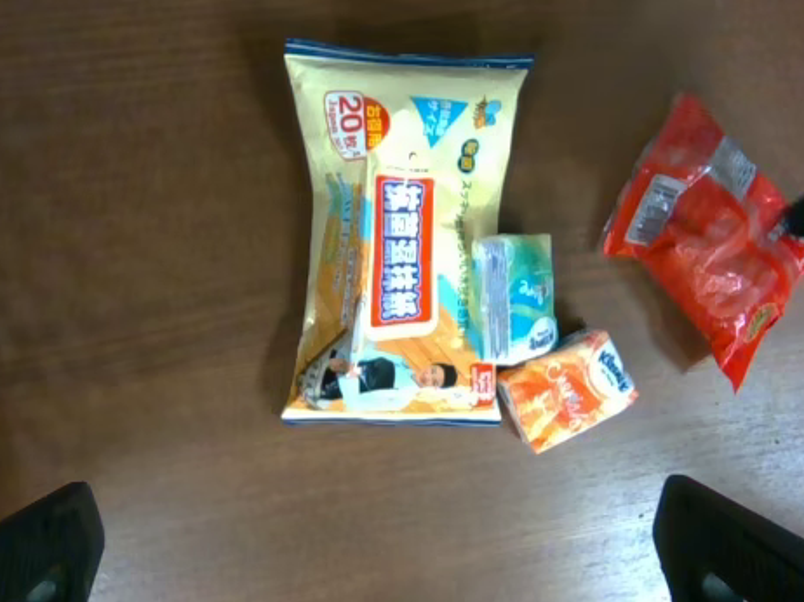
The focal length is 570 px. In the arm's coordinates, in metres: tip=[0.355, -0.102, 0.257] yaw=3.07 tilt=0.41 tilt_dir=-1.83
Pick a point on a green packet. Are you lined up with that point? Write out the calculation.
Green packet: pixel (514, 275)
Going straight down, the gripper lands at: (347, 347)
Gap right in the picture: about 0.092 m
Gap up in the picture: about 0.042 m
Picture right, in the arm's axes = (cos(yaw), sin(yaw)) = (cos(3.07), sin(3.07)) = (-0.997, 0.072)
Picture up, in the arm's axes = (-sin(yaw), cos(yaw)) = (-0.072, -0.997)
Move = gap right * picture right + gap up * picture up = 0.092 * (-0.997, 0.072) + 0.042 * (-0.072, -0.997) = (-0.095, -0.035) m
New position = tip + move = (0.355, -0.102) + (-0.095, -0.035) = (0.260, -0.137) m
Distance to move = sqrt((-0.095)^2 + (-0.035)^2) = 0.101 m
Lined up (within 0.02 m)? 0.101 >= 0.02, so no
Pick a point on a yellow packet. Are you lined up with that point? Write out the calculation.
Yellow packet: pixel (406, 115)
Going straight down, the gripper lands at: (347, 347)
Gap right in the picture: about 0.029 m
Gap up in the picture: about 0.124 m
Picture right, in the arm's axes = (cos(yaw), sin(yaw)) = (cos(3.07), sin(3.07)) = (-0.997, 0.072)
Picture up, in the arm's axes = (-sin(yaw), cos(yaw)) = (-0.072, -0.997)
Move = gap right * picture right + gap up * picture up = 0.029 * (-0.997, 0.072) + 0.124 * (-0.072, -0.997) = (-0.038, -0.122) m
New position = tip + move = (0.355, -0.102) + (-0.038, -0.122) = (0.317, -0.224) m
Distance to move = sqrt((-0.038)^2 + (-0.122)^2) = 0.128 m
Lined up (within 0.02 m)? 0.128 >= 0.02, so no
